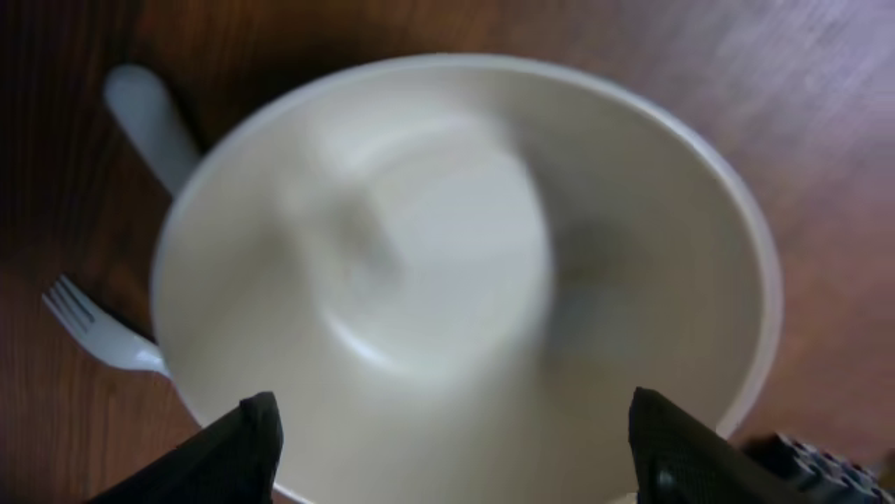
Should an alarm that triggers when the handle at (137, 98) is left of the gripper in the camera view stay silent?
no

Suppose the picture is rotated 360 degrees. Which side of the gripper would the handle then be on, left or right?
left

